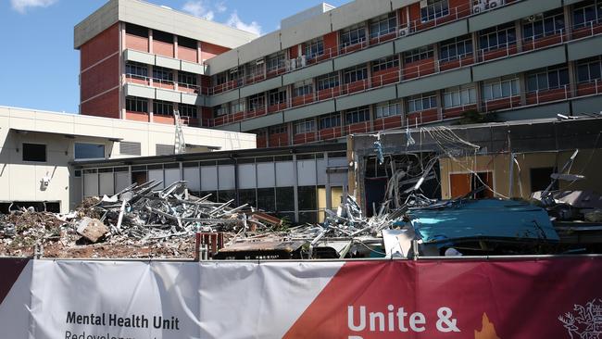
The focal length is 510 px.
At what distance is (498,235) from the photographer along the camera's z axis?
11008 millimetres

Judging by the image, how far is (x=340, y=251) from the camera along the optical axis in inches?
484

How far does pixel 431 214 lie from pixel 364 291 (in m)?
8.42

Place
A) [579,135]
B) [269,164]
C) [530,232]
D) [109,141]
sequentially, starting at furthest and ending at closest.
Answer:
1. [109,141]
2. [269,164]
3. [579,135]
4. [530,232]

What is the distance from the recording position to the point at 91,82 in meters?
58.1

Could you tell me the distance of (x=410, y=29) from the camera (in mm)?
42625

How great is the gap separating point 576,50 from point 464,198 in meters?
23.4

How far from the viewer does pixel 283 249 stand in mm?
11109

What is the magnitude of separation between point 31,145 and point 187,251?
20996mm

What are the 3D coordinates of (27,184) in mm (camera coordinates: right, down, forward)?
(-18003, 1005, 33250)

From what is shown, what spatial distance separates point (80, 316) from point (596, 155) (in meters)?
20.6

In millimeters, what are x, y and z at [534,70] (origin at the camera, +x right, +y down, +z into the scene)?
(16685, -7037, 36062)

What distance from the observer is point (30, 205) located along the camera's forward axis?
3378 centimetres

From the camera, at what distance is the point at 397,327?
5.05 m

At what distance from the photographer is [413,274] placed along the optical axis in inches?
200

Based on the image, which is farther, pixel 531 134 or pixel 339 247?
pixel 531 134

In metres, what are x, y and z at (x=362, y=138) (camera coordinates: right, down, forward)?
(2.56, -1.29, 21.05)

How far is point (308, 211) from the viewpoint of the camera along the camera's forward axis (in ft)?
93.9

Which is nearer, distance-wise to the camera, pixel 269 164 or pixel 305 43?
pixel 269 164

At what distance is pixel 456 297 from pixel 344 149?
74.0 feet

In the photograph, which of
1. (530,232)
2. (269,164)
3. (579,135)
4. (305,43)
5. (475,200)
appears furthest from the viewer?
(305,43)

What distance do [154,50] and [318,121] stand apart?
20.3m

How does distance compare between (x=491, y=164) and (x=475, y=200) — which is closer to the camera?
(x=475, y=200)
